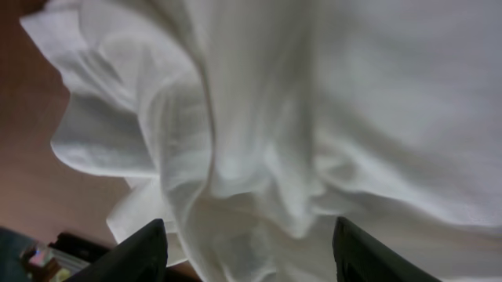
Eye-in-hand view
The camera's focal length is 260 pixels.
Query: teleop check: sideways distance from claw to the white cloth located at (x=255, y=79)?
Result: The side-to-side move that centers the gripper on the white cloth located at (x=255, y=79) is 0.2 cm right.
Query: How much do I need to move up or down, in my own frame, to center the gripper on the white cloth located at (x=255, y=79)?
Result: In the end effector's frame, the white cloth located at (x=255, y=79)'s up/down displacement from the approach line is 5.0 cm up.
Query: In the direction the gripper is pointing, how far off is the white cloth located at (x=255, y=79)?
Result: The forward distance from the fingertips along the gripper's pointing direction to the white cloth located at (x=255, y=79) is 3.2 cm.
